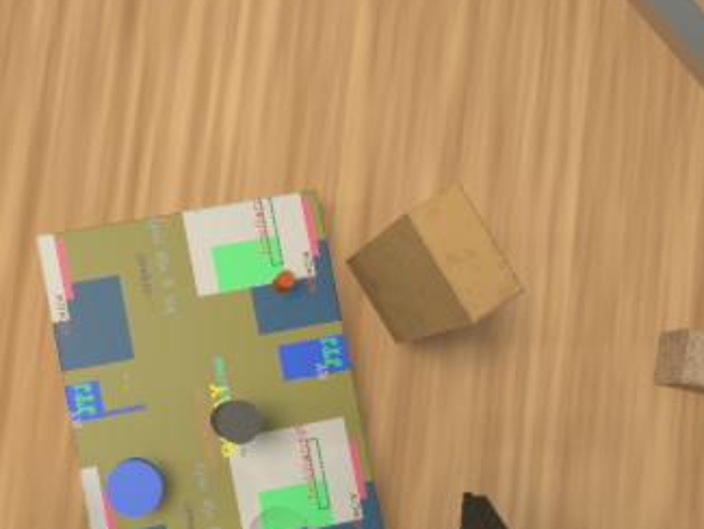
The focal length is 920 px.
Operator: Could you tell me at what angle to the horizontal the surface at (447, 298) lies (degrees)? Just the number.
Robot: 89
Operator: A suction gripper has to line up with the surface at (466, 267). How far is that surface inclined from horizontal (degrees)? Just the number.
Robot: 0
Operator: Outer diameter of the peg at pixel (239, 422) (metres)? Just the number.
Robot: 0.010
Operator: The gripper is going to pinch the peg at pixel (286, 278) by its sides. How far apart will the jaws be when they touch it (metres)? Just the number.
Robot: 0.004
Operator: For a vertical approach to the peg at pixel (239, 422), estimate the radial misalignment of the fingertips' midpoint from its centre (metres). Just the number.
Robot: 0.019
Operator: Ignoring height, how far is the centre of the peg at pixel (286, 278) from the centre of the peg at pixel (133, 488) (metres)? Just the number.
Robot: 0.065
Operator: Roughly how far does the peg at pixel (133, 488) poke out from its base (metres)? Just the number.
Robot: 0.012
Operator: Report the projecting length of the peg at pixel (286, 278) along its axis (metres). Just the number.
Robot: 0.012
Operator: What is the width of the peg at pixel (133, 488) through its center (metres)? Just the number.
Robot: 0.014
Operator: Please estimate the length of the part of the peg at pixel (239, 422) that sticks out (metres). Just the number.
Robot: 0.033
